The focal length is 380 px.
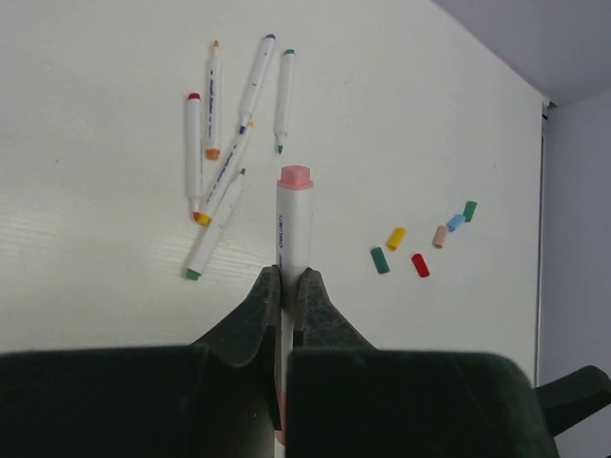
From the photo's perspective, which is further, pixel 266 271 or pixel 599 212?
pixel 599 212

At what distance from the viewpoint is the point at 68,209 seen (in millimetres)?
282

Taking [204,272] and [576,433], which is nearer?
[204,272]

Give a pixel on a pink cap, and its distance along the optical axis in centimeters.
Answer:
(294,176), 11.9 centimeters

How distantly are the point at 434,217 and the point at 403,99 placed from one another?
6.28 inches

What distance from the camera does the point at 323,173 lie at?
413 millimetres

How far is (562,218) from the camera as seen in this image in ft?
2.27

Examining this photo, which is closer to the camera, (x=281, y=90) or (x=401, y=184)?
(x=281, y=90)

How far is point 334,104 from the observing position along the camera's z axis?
0.43 m

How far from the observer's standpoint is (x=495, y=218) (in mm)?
587

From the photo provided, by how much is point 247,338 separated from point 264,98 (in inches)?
13.33

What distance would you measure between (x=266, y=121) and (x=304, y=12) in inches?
5.57

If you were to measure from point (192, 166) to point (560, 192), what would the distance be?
687 mm

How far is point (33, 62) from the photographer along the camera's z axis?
27.9cm

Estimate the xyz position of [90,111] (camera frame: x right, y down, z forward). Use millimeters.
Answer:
(-166, -91, 296)

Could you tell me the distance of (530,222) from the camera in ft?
2.12

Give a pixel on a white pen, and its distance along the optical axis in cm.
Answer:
[294,231], 12.6 cm

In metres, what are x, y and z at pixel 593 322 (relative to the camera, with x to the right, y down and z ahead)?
(0.476, 0.155, 0.618)

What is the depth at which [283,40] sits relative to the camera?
15.77 inches
